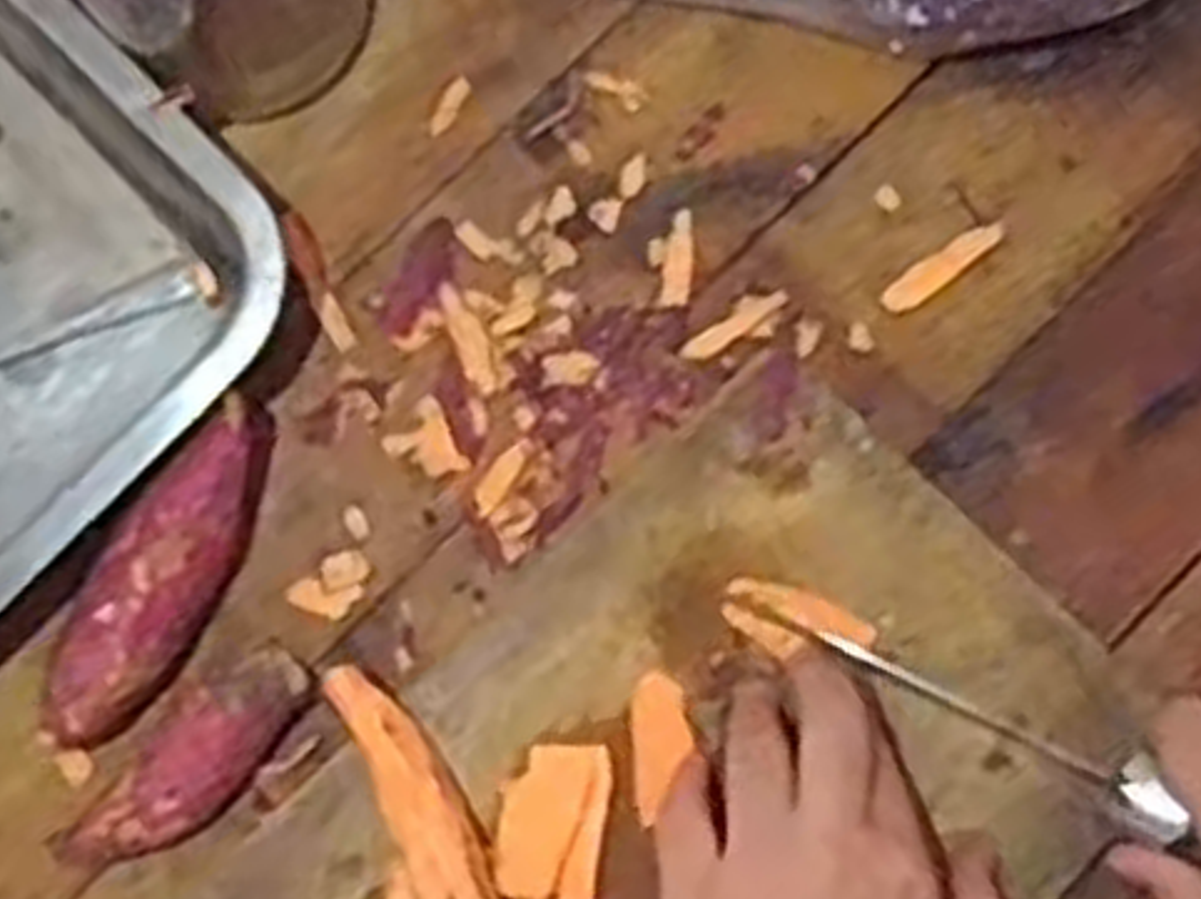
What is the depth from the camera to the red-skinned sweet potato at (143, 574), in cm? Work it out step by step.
Opposite edges: (261, 406), (59, 748)
Real span across the line of sight ≈ 12.2 cm
Span in pixels = √((261 − 59)² + (748 − 406)²) = 397 px
Focal length ≈ 1760 px
Depth = focal length × real span / span in pixels = 1760 × 12.2 / 397 = 54.1 cm
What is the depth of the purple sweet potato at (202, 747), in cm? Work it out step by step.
Opposite edges: (273, 650), (102, 868)
Real span across the line of sight ≈ 8.4 cm
Span in pixels = √((273 − 102)² + (868 − 650)²) = 277 px
Depth = focal length × real span / span in pixels = 1760 × 8.4 / 277 = 53.4 cm
